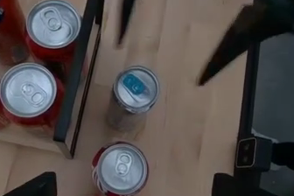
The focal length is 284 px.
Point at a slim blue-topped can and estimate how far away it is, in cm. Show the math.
Position in the image: (133, 96)
Opposite edges: (112, 89), (149, 108)
Span in the image = √((149 - 112)² + (108 - 89)²) = 42 px
True span ≈ 4.6 cm
Distance from the camera = focal length · true span / span in the image = 284 · 4.6 / 42 = 31.1 cm
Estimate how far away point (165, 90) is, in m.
0.46
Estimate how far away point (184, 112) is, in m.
0.45
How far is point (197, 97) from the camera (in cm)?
45.8
